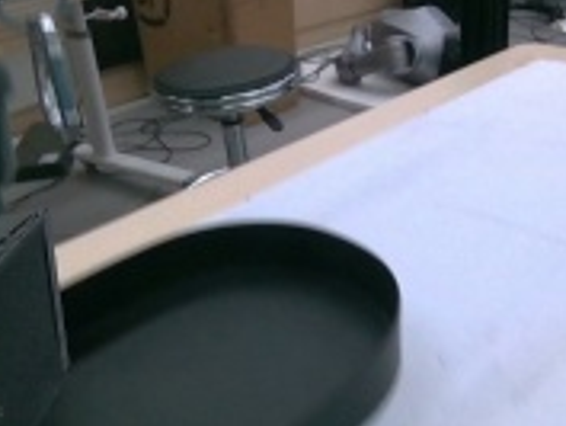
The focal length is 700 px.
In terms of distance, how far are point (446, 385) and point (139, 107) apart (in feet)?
8.474

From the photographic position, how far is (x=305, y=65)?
9.564 ft

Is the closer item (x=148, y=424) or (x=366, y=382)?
(x=366, y=382)

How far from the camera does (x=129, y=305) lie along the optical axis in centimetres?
37.2

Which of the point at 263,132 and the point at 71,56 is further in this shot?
the point at 263,132

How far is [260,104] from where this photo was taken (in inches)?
54.39

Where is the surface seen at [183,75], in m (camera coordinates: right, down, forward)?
(-0.203, -0.286, 1.451)

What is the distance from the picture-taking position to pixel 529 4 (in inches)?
139.56

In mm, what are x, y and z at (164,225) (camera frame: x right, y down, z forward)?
(-83, 9, 497)

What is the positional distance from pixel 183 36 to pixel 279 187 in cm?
207.1

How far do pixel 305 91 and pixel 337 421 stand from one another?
8.065ft

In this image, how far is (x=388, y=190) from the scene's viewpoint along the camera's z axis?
472 mm

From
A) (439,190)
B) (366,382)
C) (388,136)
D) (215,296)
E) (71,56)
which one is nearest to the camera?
(366,382)

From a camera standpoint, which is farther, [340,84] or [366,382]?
[340,84]

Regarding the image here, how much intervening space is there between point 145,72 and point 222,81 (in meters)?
1.465

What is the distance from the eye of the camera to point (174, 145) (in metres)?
2.350

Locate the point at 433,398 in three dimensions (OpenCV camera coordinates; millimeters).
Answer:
(64, 79, 295)

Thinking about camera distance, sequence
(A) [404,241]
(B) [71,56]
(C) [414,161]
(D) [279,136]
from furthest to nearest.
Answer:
(D) [279,136]
(B) [71,56]
(C) [414,161]
(A) [404,241]

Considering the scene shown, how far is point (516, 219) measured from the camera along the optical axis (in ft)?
1.375

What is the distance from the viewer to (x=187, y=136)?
2422 mm

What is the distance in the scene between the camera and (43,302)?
9.0 cm

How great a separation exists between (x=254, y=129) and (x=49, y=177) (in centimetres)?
67.4

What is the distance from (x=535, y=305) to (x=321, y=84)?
2389mm
